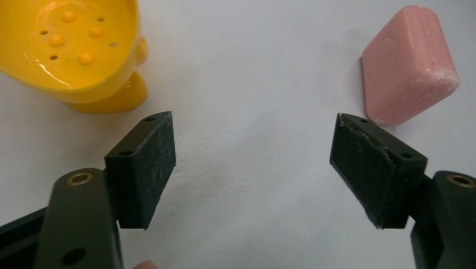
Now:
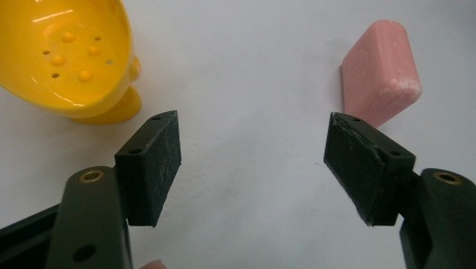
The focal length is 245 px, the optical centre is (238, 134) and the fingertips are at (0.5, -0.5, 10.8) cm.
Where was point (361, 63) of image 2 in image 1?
[387, 52]
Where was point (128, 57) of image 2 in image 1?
[135, 36]
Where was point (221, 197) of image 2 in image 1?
[234, 196]
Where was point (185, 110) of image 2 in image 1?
[195, 101]
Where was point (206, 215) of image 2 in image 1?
[216, 215]
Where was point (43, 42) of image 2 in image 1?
[40, 21]
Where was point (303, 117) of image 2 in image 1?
[321, 110]
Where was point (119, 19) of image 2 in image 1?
[126, 0]
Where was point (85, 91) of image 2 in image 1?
[86, 74]
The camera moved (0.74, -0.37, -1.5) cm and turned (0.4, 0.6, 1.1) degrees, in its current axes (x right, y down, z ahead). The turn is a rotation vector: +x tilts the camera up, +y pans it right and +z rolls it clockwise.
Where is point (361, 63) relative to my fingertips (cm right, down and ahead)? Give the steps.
Match in image 1: (387, 52)
Lens distortion: small
Corrected for the turn = (387, 52) rotated by (-0.4, -0.6, -1.1) degrees = (382, 52)
Parallax in x = 382 − 361 = 21 px
Pixels from centre = 382 − 238 = 144 px
Depth = (focal length × move right − pixels from centre × move ahead) ÷ parallax = (245 × 0.74 − 144 × (-1.5)) ÷ 21 = (181.3 − (-216)) ÷ 21 = 397.3 ÷ 21 = 18.9 cm
Right of the camera ≈ 9.6 cm
Down from the camera ≈ -5.6 cm
Offset = (right, down, depth) − fingertips = (9.6, -5.6, 18.9) − (0.5, -0.5, 10.8) = (9.1, -5.1, 8.1) cm
Between the fingers? no
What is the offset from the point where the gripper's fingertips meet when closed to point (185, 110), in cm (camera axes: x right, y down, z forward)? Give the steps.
Match in image 1: (195, 101)
Lens distortion: small
Corrected for the turn = (195, 101) rotated by (-0.4, -0.6, -1.1) degrees = (192, 104)
Parallax in x = 192 − 185 = 7 px, too small to triangulate
Depth by eye ≈ 18.1 cm
Right of the camera = (x − centre x) × depth ÷ focal length = (185 − 238) × 18.1 ÷ 245 = -3.9 cm
Down from the camera = (y − centre y) × depth ÷ focal length = (110 − 134) × 18.1 ÷ 245 = -1.8 cm
Offset = (right, down, depth) − fingertips = (-3.9, -1.8, 18.1) − (0.5, -0.5, 10.8) = (-4.4, -1.3, 7.3) cm
Between the fingers? no
